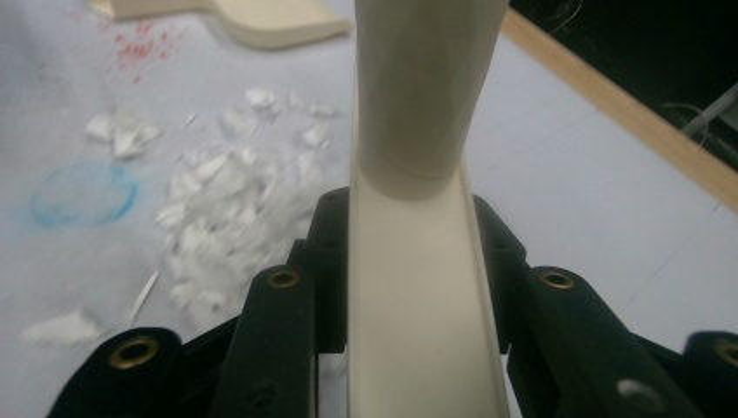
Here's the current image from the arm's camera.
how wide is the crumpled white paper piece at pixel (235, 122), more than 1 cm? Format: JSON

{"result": true}

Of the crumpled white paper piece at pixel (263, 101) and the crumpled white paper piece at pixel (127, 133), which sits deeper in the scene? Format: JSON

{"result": "crumpled white paper piece at pixel (263, 101)"}

